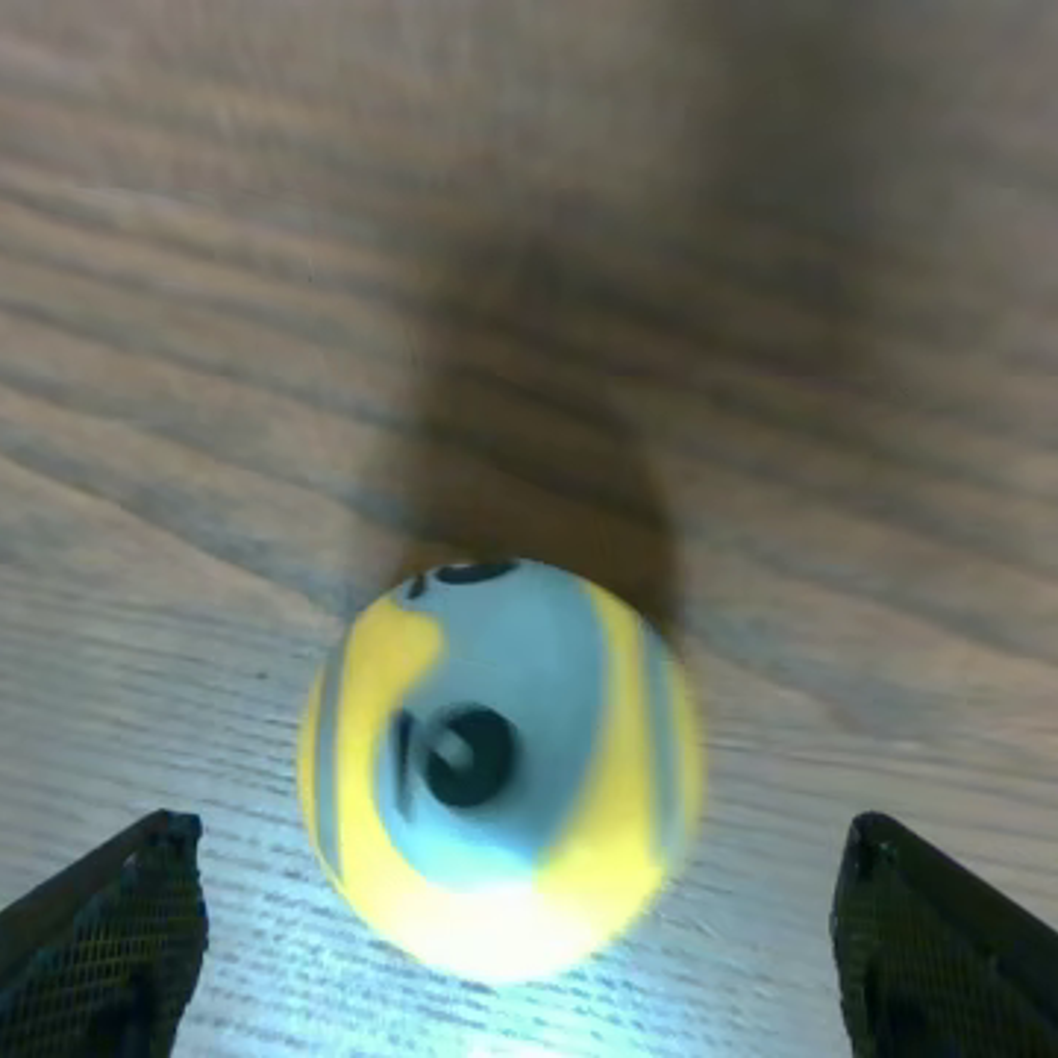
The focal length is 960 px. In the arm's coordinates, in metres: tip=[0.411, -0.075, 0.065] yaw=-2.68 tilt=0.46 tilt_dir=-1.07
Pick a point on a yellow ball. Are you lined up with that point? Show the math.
Yellow ball: at (501, 733)
Going straight down, the gripper lands at: (497, 813)
Offset right in the picture ≈ 0.000 m
Offset up in the picture ≈ 0.009 m
Picture right, in the arm's axes = (cos(yaw), sin(yaw)) = (cos(-2.68), sin(-2.68)) = (-0.895, -0.445)
Picture up, in the arm's axes = (-sin(yaw), cos(yaw)) = (0.445, -0.895)
Move = offset right × picture right + offset up × picture up = 0.000 × (-0.895, -0.445) + 0.009 × (0.445, -0.895) = (0.004, -0.008) m
New position = tip + move = (0.411, -0.075) + (0.004, -0.008) = (0.415, -0.083) m
Length of the move = √(0.004² + (-0.008)²) = 0.009 m
Lined up (within 0.02 m)? 0.009 < 0.02, so yes
